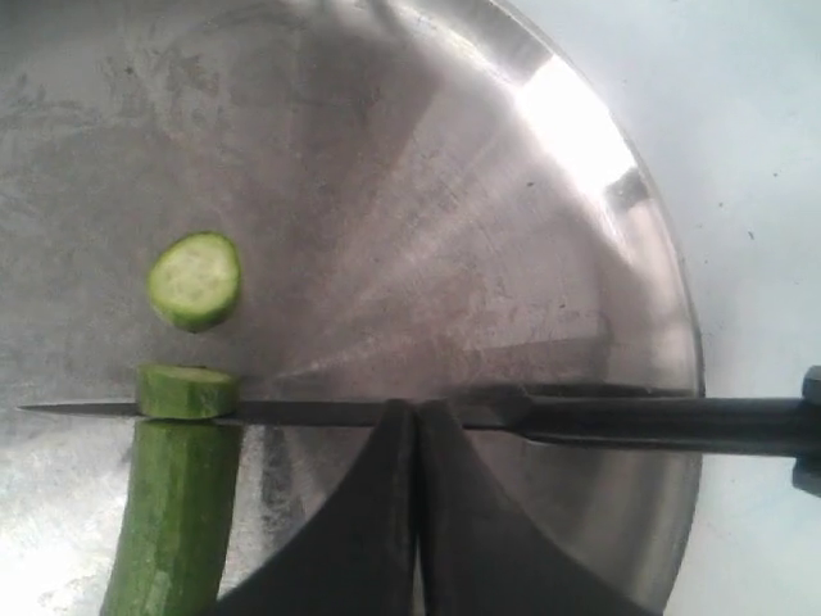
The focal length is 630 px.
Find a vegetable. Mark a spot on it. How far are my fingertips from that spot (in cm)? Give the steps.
Where the fingertips would meet: pixel (417, 448), depth: about 12.0 cm
Vegetable: pixel (175, 515), depth: about 12.7 cm
Forward = object depth - fingertip depth = 12.7 - 12.0 = 0.7 cm
Right of the fingertips: about -4.8 cm
Down from the fingertips: about 1.5 cm
Straight-line distance = sqrt(forward^2 + right^2 + down^2) = sqrt(0.7^2 + (-4.8)^2 + 1.5^2) = 5.1 cm
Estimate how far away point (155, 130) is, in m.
0.161
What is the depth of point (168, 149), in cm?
16.1
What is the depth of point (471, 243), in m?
0.183
